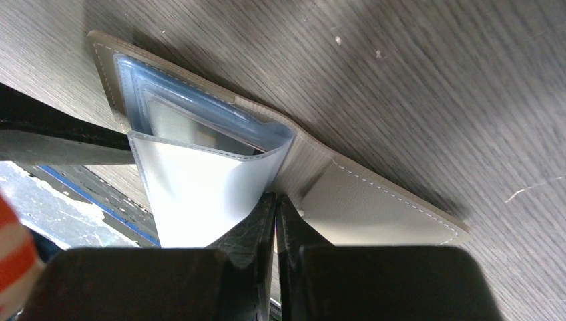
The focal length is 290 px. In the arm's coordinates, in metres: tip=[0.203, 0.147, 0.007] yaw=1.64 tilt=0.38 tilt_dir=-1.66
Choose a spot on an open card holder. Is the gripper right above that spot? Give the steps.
Open card holder: at (374, 207)
Spot straight below the gripper: (275, 196)
Offset right in the picture ≈ 0.047 m
Offset up in the picture ≈ 0.021 m, ignoring height (the point only appears below the landing spot because of the viewpoint)
Picture right, in the arm's axes = (cos(yaw), sin(yaw)) = (cos(1.64), sin(1.64)) = (-0.069, 0.998)
Picture up, in the arm's axes = (-sin(yaw), cos(yaw)) = (-0.998, -0.069)
Move = offset right * picture right + offset up * picture up = 0.047 * (-0.069, 0.998) + 0.021 * (-0.998, -0.069) = (-0.024, 0.045) m
Goal = tip + move = (0.203, 0.147) + (-0.024, 0.045) = (0.179, 0.192) m
Length of the move = sqrt((-0.024)^2 + 0.045^2) = 0.051 m
Lined up (within 0.02 m)? 0.051 >= 0.02, so no
